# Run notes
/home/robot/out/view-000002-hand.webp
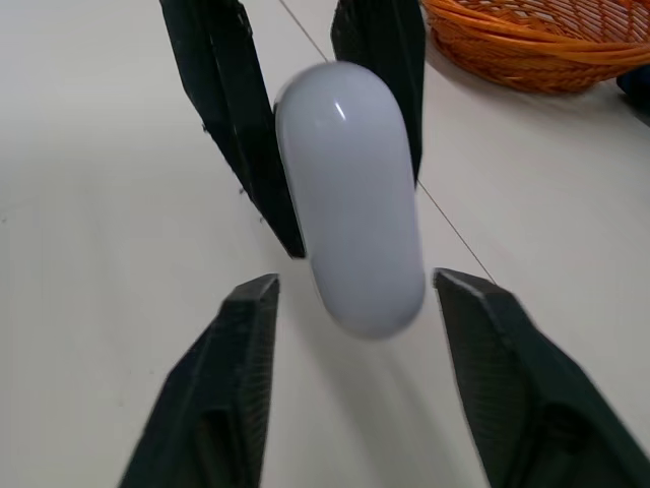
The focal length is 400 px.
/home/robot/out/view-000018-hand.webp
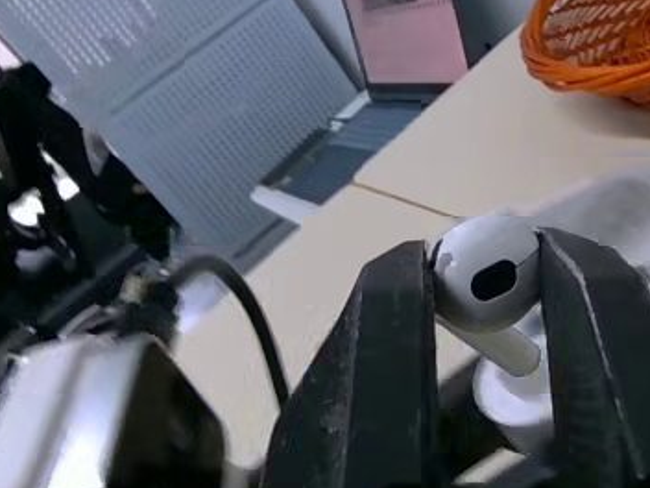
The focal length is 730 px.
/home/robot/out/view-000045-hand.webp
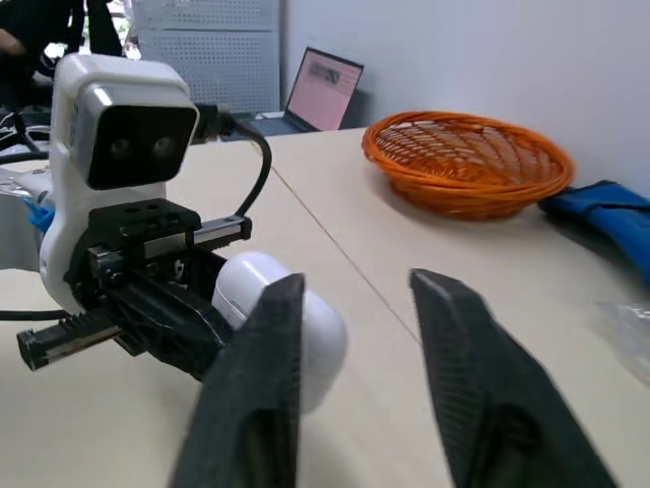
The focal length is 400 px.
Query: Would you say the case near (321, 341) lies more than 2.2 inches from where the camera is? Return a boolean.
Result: true
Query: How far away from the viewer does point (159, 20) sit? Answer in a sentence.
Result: Point (159, 20) lies at roughly 48.2 inches from the camera.
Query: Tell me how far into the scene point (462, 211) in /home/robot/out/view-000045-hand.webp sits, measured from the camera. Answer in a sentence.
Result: The camera sees point (462, 211) in /home/robot/out/view-000045-hand.webp at a depth of 19.2 inches.
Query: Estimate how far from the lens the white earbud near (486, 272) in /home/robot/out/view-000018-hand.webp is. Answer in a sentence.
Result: The white earbud near (486, 272) in /home/robot/out/view-000018-hand.webp is at a depth of 3.8 inches.
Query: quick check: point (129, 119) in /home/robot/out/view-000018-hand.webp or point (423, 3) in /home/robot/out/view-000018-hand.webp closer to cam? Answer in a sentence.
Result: Looking at point (129, 119) in /home/robot/out/view-000018-hand.webp and point (423, 3) in /home/robot/out/view-000018-hand.webp, what sits nearer the lens is point (423, 3) in /home/robot/out/view-000018-hand.webp.
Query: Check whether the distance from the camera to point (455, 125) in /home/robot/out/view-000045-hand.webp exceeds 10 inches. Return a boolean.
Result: true
